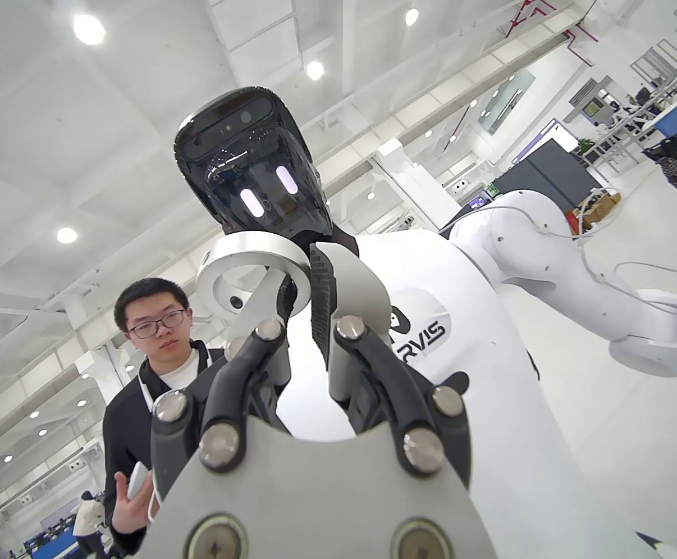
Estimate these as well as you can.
Query: From the camera's point of view, is the white ceiling at 146,117 more than 5.6 metres away? (yes/no)
Result: no
Query: From the camera's point of view, is the surface at 141,60 more than 5 metres away? (yes/no)
Result: no
Query: From the camera's point of view, is the surface at 431,11 more than 9 metres away? (yes/no)
Result: no
Query: From the camera's point of view, is the surface at 403,32 more than 2 metres away? (yes/no)
Result: yes
